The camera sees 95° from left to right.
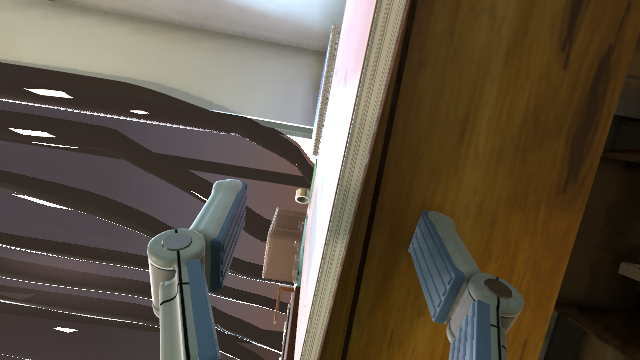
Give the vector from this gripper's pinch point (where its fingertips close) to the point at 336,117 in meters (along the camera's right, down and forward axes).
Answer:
(0.004, -0.055, 0.037)

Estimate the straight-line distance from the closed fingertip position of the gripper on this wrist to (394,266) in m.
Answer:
0.071

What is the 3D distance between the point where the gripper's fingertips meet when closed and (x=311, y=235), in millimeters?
95

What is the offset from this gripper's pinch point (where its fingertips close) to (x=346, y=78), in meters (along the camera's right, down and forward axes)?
(0.007, -0.069, 0.015)

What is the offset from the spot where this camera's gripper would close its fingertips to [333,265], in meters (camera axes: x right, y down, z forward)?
(0.001, 0.017, 0.003)

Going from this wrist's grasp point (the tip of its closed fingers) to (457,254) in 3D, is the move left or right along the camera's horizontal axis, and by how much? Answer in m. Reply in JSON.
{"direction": "right", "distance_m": 0.042}

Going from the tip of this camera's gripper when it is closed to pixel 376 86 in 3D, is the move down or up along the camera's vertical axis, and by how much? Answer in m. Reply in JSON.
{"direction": "up", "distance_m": 0.052}

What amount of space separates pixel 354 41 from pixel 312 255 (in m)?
0.118

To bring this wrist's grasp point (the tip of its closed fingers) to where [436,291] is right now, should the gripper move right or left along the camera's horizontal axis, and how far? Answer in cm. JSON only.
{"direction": "right", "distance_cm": 3.5}

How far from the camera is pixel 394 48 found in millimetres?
94

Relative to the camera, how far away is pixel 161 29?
0.619 meters

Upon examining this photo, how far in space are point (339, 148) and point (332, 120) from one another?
71 mm

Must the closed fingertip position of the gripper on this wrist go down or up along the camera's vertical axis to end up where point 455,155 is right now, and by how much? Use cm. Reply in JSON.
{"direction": "up", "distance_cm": 3.4}

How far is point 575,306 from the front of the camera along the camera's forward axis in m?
0.592

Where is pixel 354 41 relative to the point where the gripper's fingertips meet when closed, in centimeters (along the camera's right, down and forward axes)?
(1.0, -8.2, 0.5)

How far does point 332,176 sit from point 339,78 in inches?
3.24

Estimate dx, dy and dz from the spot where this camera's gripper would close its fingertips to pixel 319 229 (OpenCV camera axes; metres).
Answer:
(-0.005, 0.006, 0.032)

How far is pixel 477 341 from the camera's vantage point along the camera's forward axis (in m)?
0.071

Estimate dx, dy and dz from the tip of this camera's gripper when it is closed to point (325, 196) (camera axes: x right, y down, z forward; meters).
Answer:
(-0.002, -0.012, 0.027)

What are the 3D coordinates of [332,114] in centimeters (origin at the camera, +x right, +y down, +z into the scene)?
(0.8, -4.4, 19.8)
